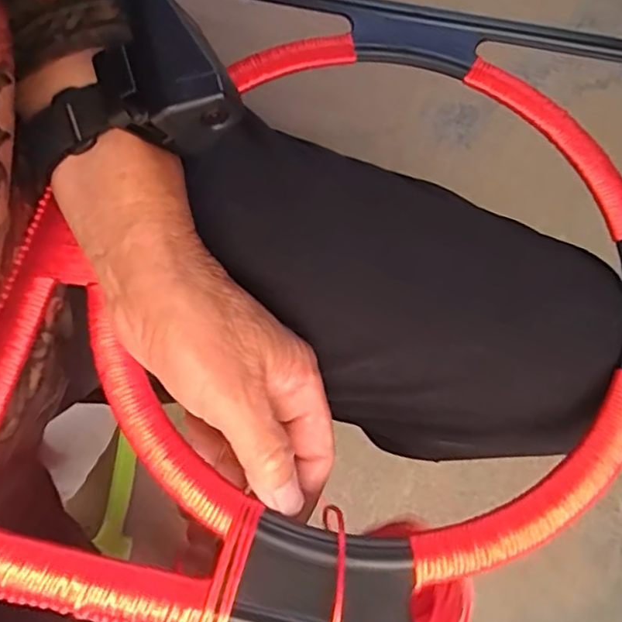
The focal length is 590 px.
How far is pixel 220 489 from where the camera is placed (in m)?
0.26

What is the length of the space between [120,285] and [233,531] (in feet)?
0.37

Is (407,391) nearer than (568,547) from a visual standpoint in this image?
Yes

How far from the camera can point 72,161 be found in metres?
0.25

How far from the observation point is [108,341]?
0.908ft

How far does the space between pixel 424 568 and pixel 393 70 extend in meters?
0.76

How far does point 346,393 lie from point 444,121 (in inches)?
26.50

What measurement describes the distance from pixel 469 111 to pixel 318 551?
30.81 inches

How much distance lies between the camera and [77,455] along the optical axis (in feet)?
1.42

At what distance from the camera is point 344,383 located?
302 mm

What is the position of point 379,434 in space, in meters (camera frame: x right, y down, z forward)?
(0.042, 0.072, 0.373)

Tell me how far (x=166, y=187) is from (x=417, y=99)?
709 millimetres

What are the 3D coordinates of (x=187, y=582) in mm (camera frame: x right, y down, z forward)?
(-49, 106, 254)

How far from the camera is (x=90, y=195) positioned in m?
0.25

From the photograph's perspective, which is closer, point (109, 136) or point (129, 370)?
point (109, 136)

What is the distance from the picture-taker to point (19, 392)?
281 millimetres

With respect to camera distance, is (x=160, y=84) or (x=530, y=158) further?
(x=530, y=158)

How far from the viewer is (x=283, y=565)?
0.840ft

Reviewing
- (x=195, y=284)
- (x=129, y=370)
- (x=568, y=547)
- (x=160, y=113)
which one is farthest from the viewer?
(x=568, y=547)

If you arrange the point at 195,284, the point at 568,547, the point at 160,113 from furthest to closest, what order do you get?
the point at 568,547 > the point at 195,284 > the point at 160,113

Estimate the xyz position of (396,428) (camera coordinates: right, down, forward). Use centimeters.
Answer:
(4.8, 6.2, 33.9)

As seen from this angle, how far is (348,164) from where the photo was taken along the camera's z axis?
0.32 meters

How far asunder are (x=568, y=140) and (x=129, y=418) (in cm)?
26.4
